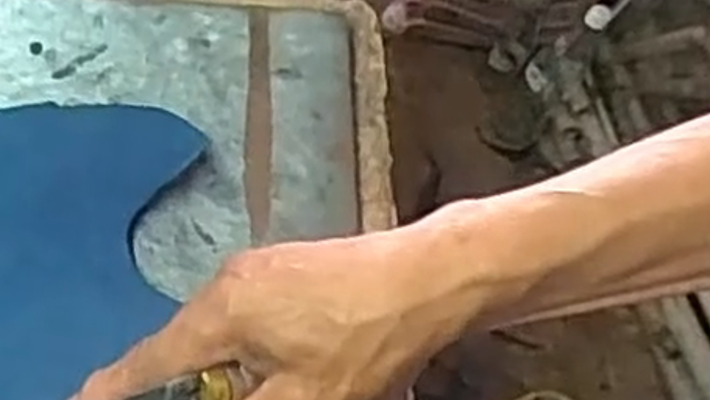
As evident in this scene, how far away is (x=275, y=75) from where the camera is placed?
0.572m

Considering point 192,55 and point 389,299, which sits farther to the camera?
point 192,55

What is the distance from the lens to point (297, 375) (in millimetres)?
411

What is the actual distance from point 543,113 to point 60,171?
1408mm

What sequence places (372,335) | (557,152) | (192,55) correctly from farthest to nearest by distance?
(557,152), (192,55), (372,335)

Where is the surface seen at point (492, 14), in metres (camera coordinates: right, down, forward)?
(0.218, -0.299, 1.833)

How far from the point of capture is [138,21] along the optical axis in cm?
57.0

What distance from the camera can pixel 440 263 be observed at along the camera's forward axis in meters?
0.410

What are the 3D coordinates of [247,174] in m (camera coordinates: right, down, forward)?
(-0.052, -0.012, 0.534)

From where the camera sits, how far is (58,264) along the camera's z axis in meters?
0.493

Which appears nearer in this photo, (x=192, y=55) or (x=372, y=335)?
(x=372, y=335)

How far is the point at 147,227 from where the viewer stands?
51.0 cm

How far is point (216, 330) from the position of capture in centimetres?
41.5

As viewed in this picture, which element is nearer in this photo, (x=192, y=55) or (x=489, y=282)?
(x=489, y=282)

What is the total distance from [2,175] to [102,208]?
0.166 feet

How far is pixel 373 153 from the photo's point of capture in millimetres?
568

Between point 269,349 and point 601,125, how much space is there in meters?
1.472

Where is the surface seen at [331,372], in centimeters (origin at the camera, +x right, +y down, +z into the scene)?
(-0.9, 6.2, 40.8)

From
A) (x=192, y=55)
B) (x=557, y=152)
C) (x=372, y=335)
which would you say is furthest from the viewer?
(x=557, y=152)

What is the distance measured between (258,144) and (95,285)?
11.0 centimetres

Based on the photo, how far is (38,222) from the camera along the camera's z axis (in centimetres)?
50.1

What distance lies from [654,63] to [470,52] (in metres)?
0.304

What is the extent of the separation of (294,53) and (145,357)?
0.691 feet
